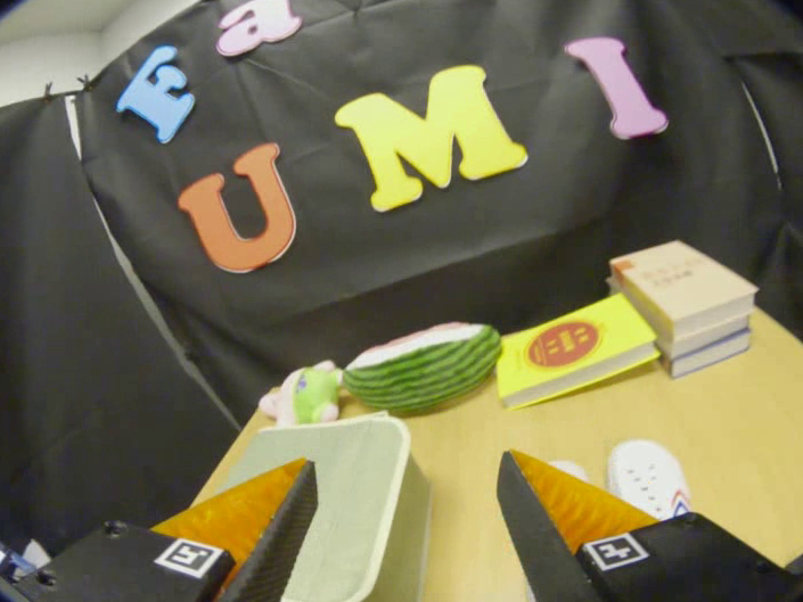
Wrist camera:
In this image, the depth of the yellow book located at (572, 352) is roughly 22.2 inches.
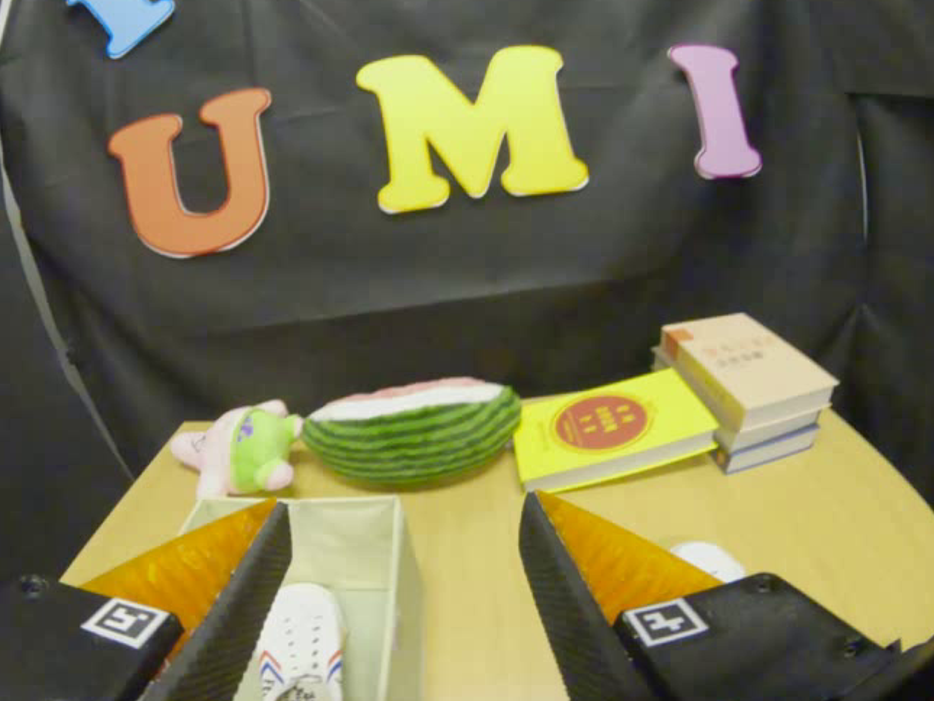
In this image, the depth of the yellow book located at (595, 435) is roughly 22.5 inches.
